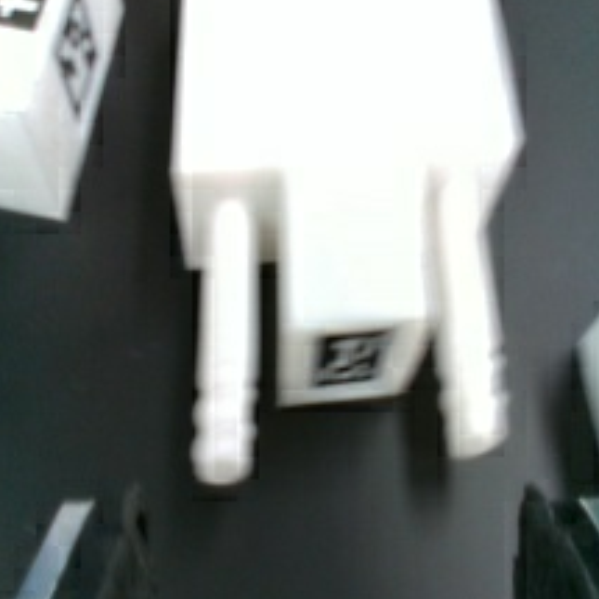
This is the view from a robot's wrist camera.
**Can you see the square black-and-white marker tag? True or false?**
True

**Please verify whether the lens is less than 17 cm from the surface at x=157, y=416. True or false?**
True

